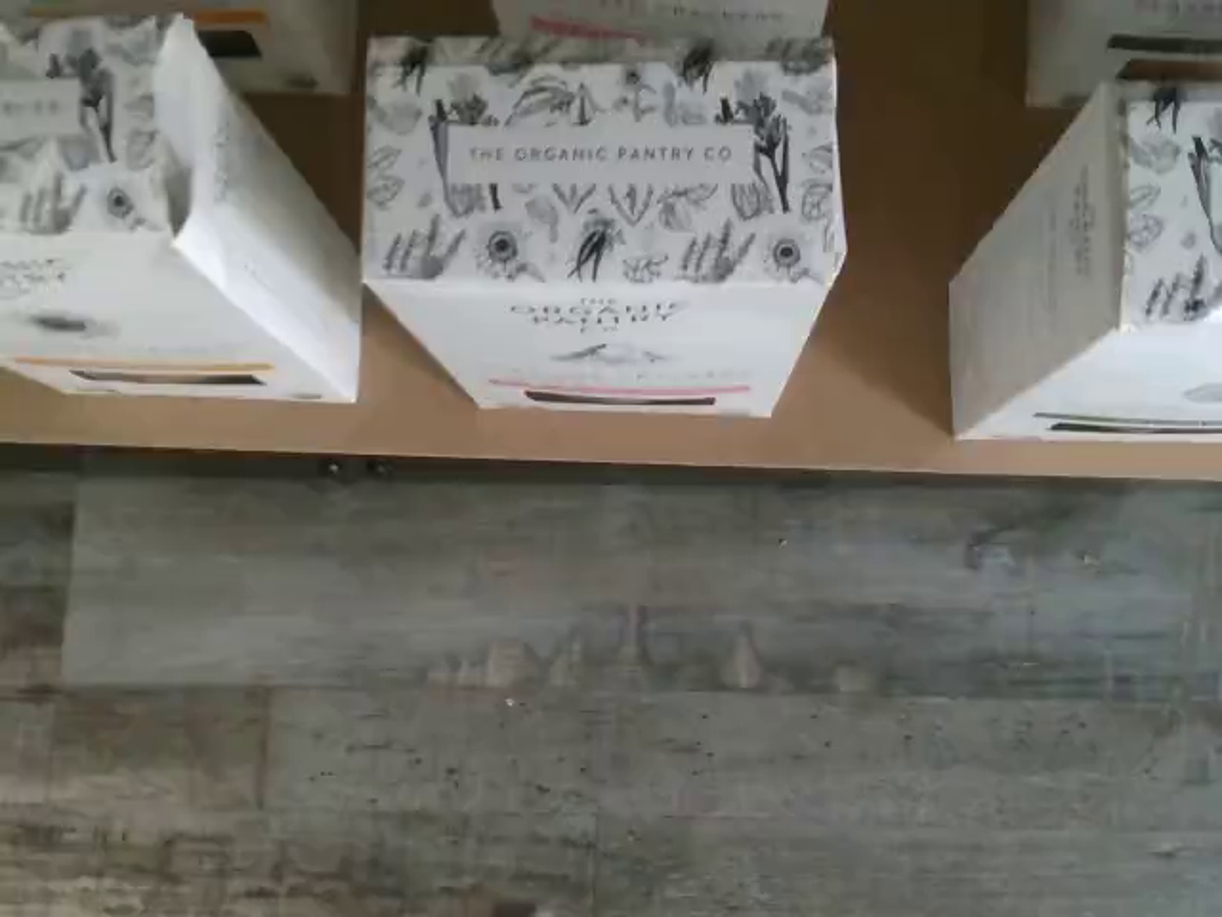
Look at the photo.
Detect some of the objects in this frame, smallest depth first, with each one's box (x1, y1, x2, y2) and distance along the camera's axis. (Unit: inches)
white patterned box: [365, 38, 846, 416], 11.3 in
white patterned box: [0, 19, 361, 401], 11.6 in
white patterned box: [951, 84, 1222, 441], 11.7 in
white patterned box: [0, 0, 357, 94], 17.9 in

